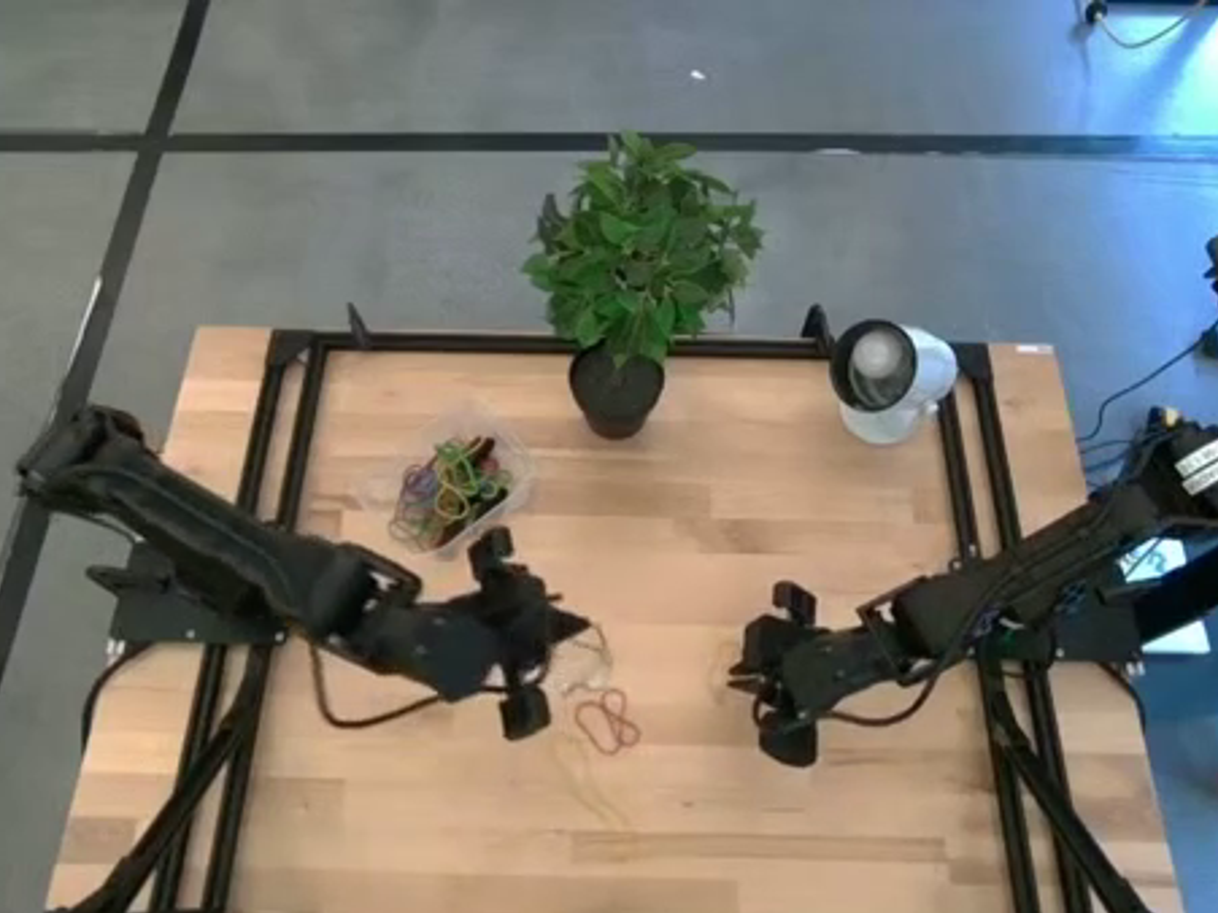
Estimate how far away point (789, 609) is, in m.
0.90
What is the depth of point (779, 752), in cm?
83.3
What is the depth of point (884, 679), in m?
0.80
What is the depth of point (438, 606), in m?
0.71
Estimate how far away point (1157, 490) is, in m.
0.72
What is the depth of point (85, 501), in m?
0.66
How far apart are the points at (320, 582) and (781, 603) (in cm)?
47.7
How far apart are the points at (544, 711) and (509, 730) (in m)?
0.04
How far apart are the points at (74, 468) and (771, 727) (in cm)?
65.5
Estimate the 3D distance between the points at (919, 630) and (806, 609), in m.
0.17
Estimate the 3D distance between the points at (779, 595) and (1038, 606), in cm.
26.4
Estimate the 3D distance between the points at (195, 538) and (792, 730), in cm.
56.5
